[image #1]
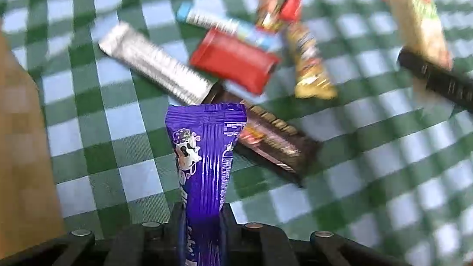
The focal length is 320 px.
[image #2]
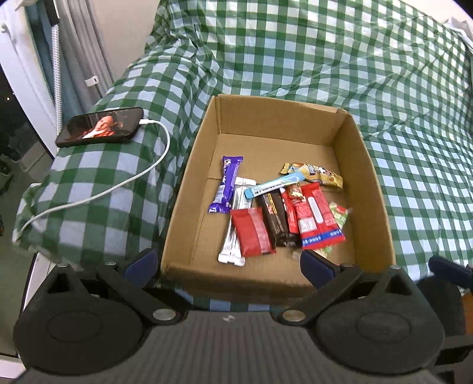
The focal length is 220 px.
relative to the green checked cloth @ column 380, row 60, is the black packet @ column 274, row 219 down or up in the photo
Down
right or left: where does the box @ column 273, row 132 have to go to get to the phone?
Left
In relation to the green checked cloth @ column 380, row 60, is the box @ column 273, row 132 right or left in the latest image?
Left
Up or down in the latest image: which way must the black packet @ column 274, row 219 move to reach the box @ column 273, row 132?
Up
